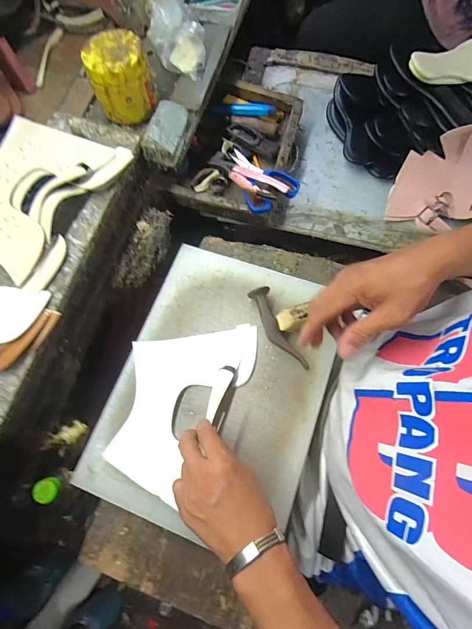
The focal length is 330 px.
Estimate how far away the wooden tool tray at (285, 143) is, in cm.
67.6
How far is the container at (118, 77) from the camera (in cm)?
52.8
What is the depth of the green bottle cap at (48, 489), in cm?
47.4
